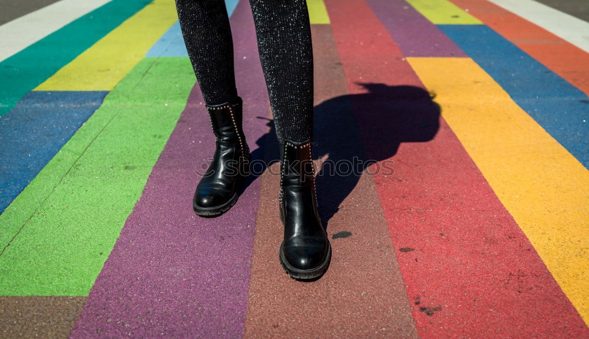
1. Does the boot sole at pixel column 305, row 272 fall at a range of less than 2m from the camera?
yes
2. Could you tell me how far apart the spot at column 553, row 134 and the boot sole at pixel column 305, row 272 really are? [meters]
0.95
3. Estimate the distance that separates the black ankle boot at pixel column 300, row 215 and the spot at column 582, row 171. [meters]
0.79
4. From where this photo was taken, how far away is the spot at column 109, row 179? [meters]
1.49
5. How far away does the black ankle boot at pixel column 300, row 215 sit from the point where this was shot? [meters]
1.25
